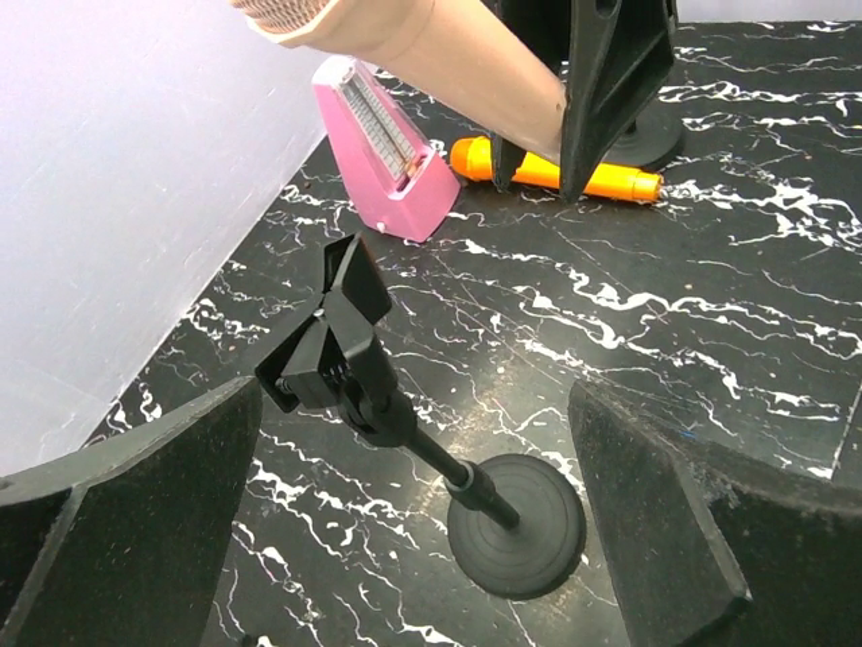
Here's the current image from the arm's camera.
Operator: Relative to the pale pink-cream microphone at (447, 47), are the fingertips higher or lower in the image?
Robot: lower
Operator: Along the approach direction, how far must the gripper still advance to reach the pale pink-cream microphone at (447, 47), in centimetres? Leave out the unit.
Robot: 8.9
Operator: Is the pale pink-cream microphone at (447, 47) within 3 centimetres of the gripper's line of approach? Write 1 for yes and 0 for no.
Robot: 0
